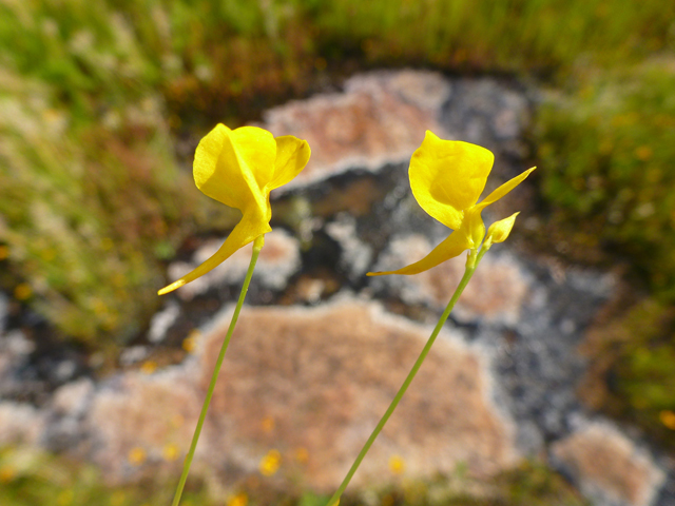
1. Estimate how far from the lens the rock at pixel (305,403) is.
0.513 m
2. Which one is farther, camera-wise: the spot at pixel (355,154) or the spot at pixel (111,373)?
the spot at pixel (355,154)
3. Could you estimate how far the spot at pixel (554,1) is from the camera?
0.711 m
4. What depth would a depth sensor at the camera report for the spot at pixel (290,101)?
0.722 m
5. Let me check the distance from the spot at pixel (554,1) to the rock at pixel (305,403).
0.746 m
